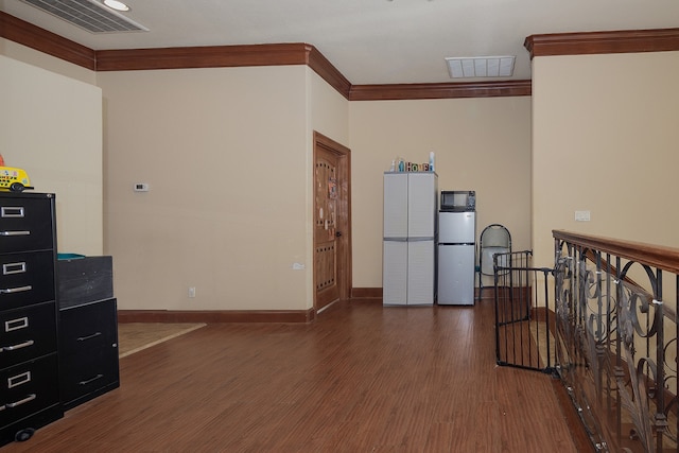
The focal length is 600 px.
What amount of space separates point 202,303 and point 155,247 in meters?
0.82

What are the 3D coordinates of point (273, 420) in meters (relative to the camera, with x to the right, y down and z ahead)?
(-0.39, 1.15, 3.58)

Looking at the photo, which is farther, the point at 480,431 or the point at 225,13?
the point at 225,13

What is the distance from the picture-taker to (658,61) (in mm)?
6234

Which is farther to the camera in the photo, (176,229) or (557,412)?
(176,229)

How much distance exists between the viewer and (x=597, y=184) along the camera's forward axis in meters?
6.33

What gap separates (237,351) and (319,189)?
2.64 metres

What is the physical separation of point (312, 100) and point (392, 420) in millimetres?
4111

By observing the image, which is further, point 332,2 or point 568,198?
point 568,198

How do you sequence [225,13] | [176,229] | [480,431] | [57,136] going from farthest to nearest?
[176,229], [225,13], [57,136], [480,431]

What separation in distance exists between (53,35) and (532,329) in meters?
5.74

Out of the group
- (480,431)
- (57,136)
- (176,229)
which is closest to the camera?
(480,431)

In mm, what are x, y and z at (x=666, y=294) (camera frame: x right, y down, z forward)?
(3191, 662, 5895)

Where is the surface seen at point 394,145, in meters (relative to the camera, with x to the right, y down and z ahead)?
(0.77, -1.14, 8.52)

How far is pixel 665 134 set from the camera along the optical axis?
622cm

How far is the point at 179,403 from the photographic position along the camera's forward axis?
3912mm

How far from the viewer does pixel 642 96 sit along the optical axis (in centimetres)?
627

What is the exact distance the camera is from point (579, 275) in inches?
139

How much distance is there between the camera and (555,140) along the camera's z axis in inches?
253

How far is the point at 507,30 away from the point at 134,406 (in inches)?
190

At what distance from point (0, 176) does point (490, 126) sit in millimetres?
6465

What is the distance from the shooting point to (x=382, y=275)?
8422 millimetres

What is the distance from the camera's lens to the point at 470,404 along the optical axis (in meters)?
3.84
